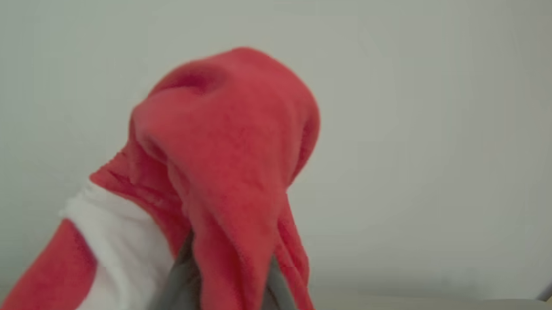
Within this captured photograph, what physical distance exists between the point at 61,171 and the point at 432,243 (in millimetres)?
606

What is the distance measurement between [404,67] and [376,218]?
23.1 cm

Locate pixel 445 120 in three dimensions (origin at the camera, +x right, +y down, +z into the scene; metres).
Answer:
(0.212, -0.043, 0.440)

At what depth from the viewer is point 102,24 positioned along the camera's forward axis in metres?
0.242

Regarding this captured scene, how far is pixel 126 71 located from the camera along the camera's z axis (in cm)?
26.6

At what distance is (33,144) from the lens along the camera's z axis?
10.30 inches

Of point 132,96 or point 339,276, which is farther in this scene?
point 339,276

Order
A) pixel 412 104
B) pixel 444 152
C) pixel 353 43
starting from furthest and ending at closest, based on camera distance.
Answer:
pixel 444 152
pixel 412 104
pixel 353 43

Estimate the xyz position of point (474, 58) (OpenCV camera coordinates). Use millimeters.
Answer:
(226, -111, 404)

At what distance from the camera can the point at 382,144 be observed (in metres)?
0.421

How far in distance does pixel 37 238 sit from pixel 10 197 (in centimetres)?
5.7

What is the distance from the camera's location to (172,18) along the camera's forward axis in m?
0.261

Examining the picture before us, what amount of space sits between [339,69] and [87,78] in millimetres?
242

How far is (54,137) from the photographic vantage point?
0.873 ft

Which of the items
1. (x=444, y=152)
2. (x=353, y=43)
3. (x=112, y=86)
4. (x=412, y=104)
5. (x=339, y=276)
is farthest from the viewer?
(x=339, y=276)

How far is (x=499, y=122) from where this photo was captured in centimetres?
49.0

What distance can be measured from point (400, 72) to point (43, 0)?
1.136ft

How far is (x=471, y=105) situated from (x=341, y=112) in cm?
18.7

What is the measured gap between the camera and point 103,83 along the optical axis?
0.263 meters

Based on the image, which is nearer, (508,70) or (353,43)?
(353,43)

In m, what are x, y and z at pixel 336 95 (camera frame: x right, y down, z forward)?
(0.063, -0.064, 0.360)

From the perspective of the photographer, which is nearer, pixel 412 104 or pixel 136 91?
pixel 136 91

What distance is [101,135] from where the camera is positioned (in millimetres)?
283
